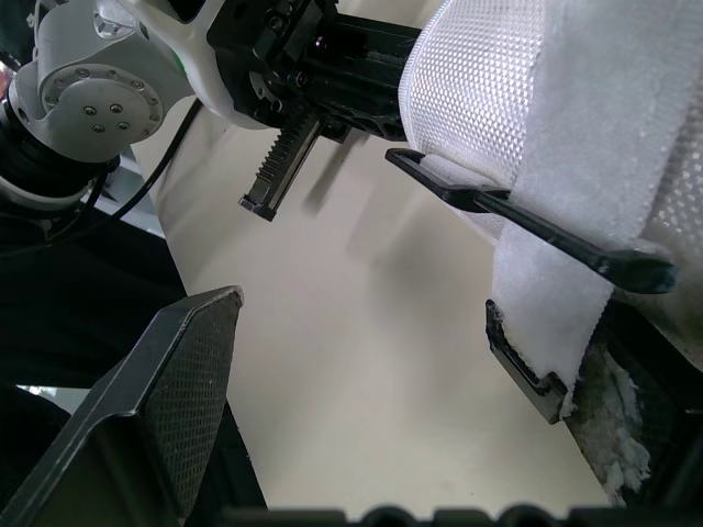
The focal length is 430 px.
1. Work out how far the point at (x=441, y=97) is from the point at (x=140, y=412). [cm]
roughly 9 cm
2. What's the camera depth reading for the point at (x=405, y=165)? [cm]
roughly 10 cm
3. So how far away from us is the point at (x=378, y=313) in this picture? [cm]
roughly 16 cm
